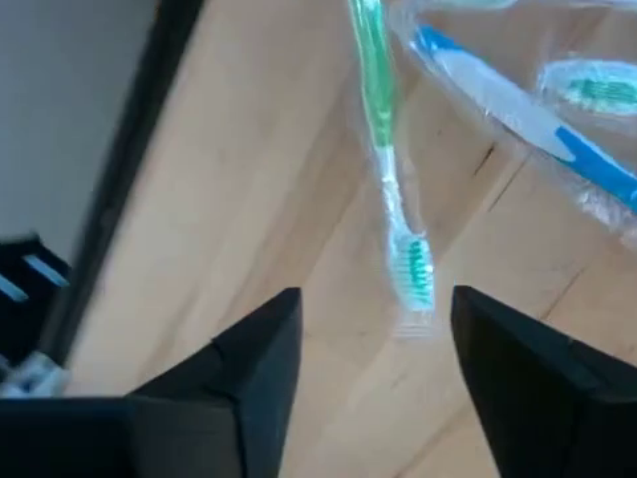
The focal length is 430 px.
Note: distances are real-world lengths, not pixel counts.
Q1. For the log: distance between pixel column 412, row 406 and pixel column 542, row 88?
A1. Approx. 13.7 cm.

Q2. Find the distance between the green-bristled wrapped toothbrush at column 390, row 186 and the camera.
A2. Approx. 17.1 cm.

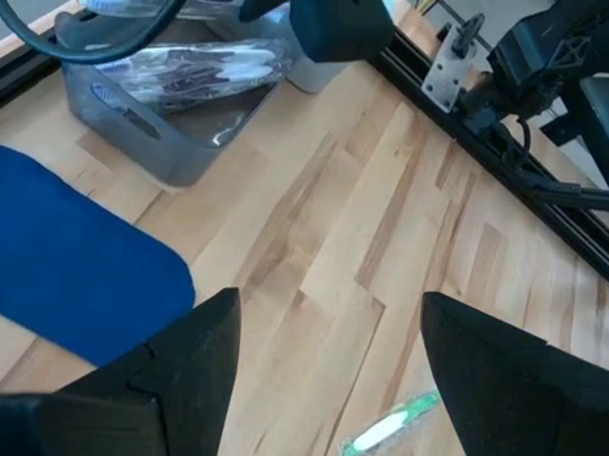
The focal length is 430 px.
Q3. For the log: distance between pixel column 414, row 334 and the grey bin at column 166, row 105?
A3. Approx. 31.7 cm.

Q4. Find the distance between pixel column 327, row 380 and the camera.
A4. Approx. 36.0 cm.

